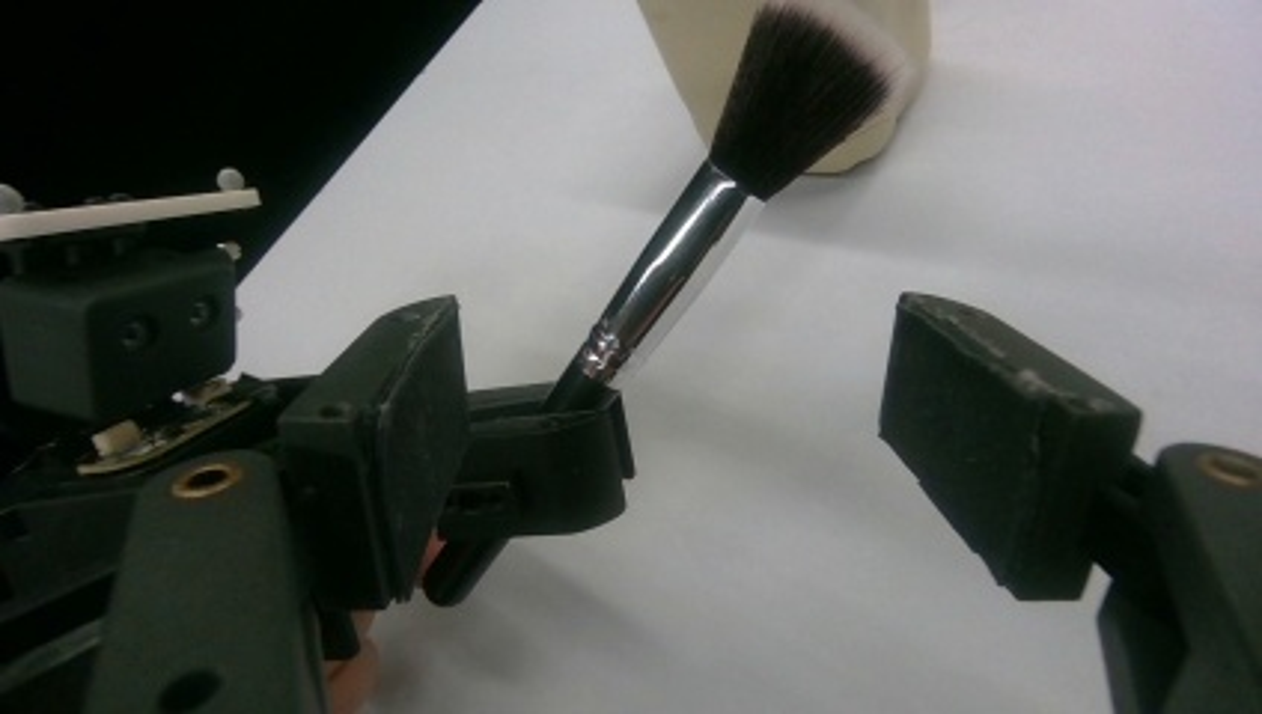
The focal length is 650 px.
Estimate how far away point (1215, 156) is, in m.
0.198
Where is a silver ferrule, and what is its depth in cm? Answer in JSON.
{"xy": [712, 215], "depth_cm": 11.9}
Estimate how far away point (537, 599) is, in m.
0.220
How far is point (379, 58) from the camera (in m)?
0.551
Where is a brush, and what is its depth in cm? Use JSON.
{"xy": [822, 69], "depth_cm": 10.6}
